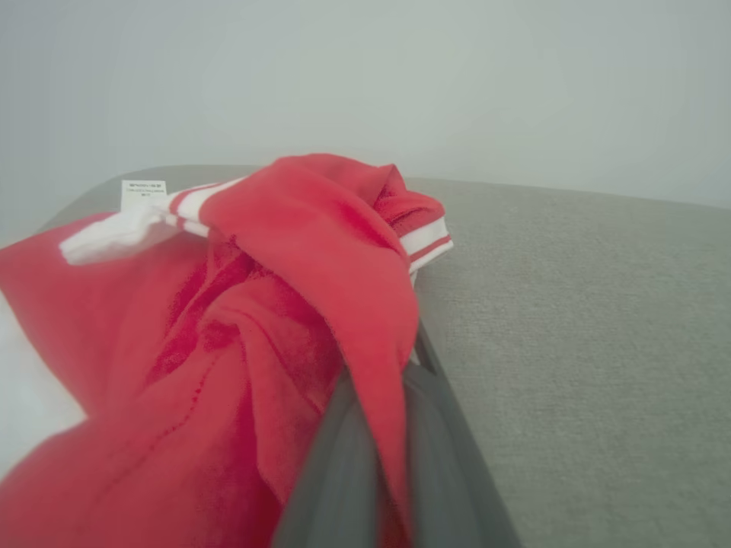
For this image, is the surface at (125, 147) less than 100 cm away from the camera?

Yep.

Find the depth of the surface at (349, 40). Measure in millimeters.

468 mm.

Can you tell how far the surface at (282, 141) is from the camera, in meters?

0.554 m.

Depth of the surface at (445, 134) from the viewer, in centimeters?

52.5 cm.

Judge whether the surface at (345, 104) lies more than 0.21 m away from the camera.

Yep.

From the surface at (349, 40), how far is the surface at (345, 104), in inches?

2.9 in.

